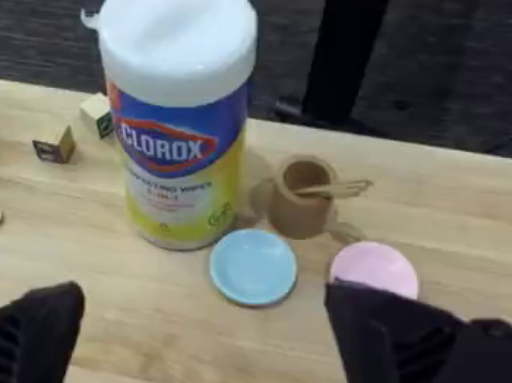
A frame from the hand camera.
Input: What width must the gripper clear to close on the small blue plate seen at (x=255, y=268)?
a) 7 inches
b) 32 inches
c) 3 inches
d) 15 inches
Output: c
